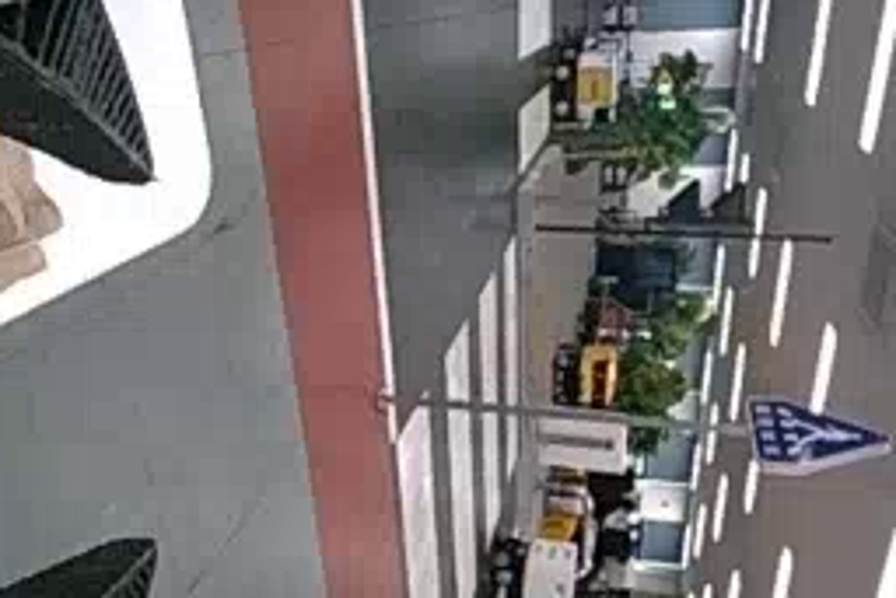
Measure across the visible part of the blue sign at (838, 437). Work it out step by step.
Real size ≈ 48.7 cm
Opposite edges: (754, 437), (887, 437)
Size in the image = 887 - 754 = 133 px
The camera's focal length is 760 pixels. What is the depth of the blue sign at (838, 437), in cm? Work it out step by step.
Distance from the camera = focal length * real size / size in the image = 760 * 48.7 / 133 = 278.3 cm
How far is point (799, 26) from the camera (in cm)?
851.1
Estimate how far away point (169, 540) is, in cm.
181.5
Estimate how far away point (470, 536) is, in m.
5.572
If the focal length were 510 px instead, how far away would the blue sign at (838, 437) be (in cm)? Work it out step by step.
Distance from the camera = focal length * real size / size in the image = 510 * 48.7 / 133 = 186.7 cm
